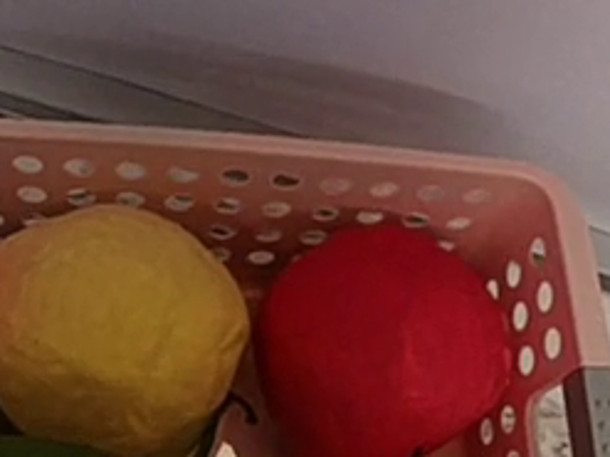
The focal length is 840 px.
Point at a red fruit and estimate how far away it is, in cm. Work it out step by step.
Pixel: (381, 344)
Endpoints: (266, 404), (485, 289)
Size in the image = √((485 − 266)² + (404 − 289)²) = 247 px
Actual size ≈ 7.2 cm
Depth = focal length × actual size / size in the image = 840 × 7.2 / 247 = 24.5 cm
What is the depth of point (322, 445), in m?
0.23
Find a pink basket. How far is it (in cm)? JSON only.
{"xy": [3, 176], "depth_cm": 22.6}
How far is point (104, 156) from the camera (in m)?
0.22
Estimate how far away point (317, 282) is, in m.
0.24
